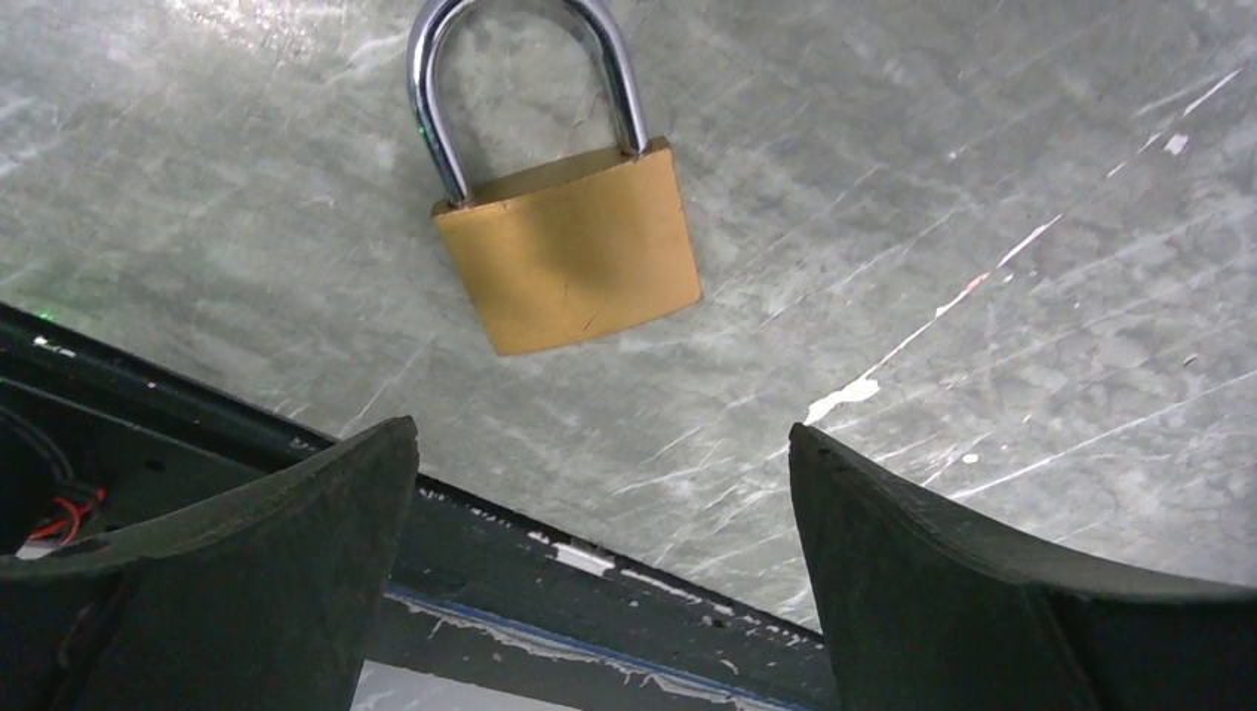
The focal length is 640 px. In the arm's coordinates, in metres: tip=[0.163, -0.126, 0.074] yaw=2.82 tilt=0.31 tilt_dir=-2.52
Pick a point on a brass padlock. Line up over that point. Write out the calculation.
Brass padlock: at (565, 236)
Going straight down, the gripper lands at: (575, 316)
Error right in the picture ≈ -0.002 m
Error up in the picture ≈ 0.026 m
Picture right, in the arm's axes = (cos(yaw), sin(yaw)) = (cos(2.82), sin(2.82)) = (-0.949, 0.316)
Picture up, in the arm's axes = (-sin(yaw), cos(yaw)) = (-0.316, -0.949)
Move = error right × picture right + error up × picture up = -0.002 × (-0.949, 0.316) + 0.026 × (-0.316, -0.949) = (-0.006, -0.025) m
Goal = tip + move = (0.163, -0.126) + (-0.006, -0.025) = (0.157, -0.151) m
Length of the move = √((-0.006)² + (-0.025)²) = 0.026 m
Lined up before moving (within 0.02 m)? 0.026 ≥ 0.02, so no
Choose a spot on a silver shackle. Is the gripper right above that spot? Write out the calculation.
Silver shackle: at (433, 129)
Going straight down, the gripper lands at: (575, 316)
Error right in the picture ≈ -0.033 m
Error up in the picture ≈ 0.052 m
Picture right, in the arm's axes = (cos(yaw), sin(yaw)) = (cos(2.82), sin(2.82)) = (-0.949, 0.316)
Picture up, in the arm's axes = (-sin(yaw), cos(yaw)) = (-0.316, -0.949)
Move = error right × picture right + error up × picture up = -0.033 × (-0.949, 0.316) + 0.052 × (-0.316, -0.949) = (0.015, -0.060) m
Goal = tip + move = (0.163, -0.126) + (0.015, -0.060) = (0.178, -0.186) m
Length of the move = √(0.015² + (-0.060)²) = 0.062 m
Lined up (within 0.02 m)? 0.062 ≥ 0.02, so no
